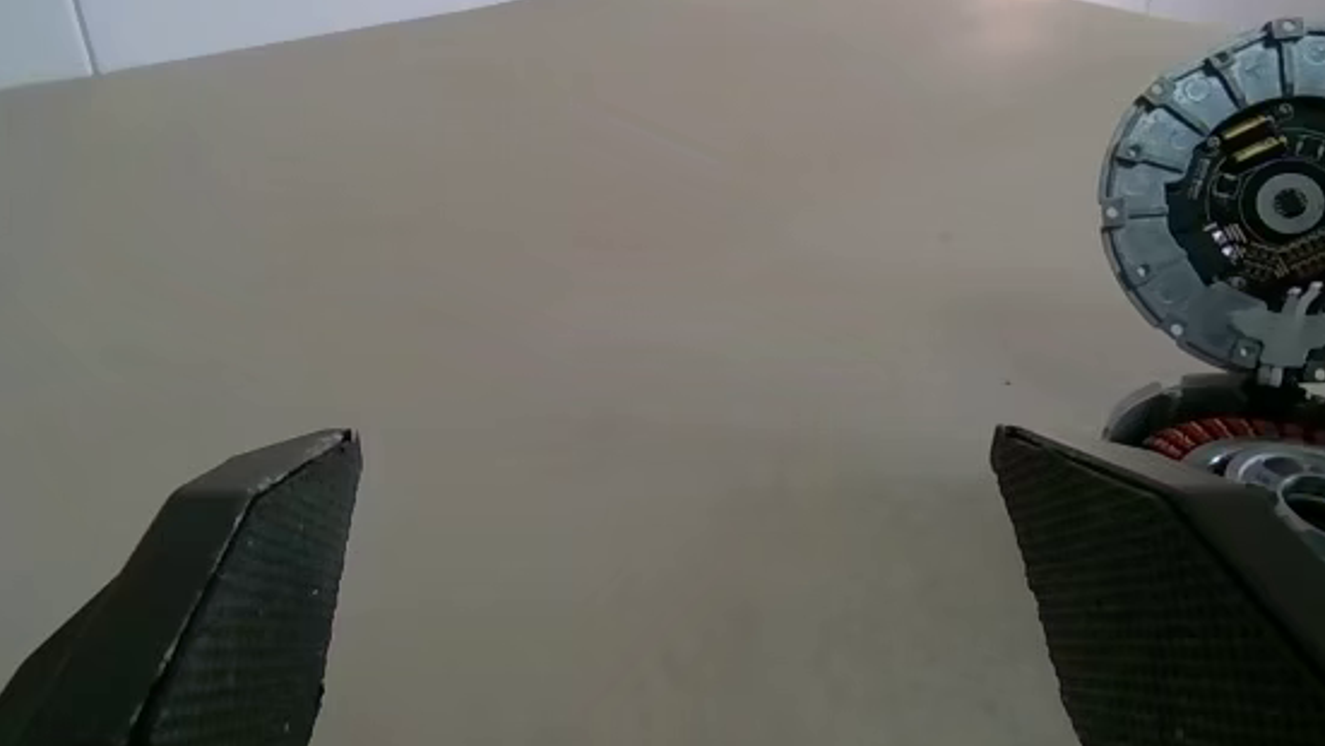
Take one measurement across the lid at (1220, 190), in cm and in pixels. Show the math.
Physical span ≈ 6.8 cm
Edge pixels: (1220, 49), (1220, 364)
Apparent span = 364 - 49 = 315 px
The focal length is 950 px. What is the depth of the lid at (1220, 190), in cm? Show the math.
Depth = focal length × physical span / apparent span = 950 × 6.8 / 315 = 20.5 cm
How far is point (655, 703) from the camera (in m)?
0.188
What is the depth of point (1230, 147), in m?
0.203
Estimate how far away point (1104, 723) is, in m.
0.082
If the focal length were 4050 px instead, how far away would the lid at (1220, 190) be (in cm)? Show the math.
Depth = focal length × physical span / apparent span = 4050 × 6.8 / 315 = 87.4 cm
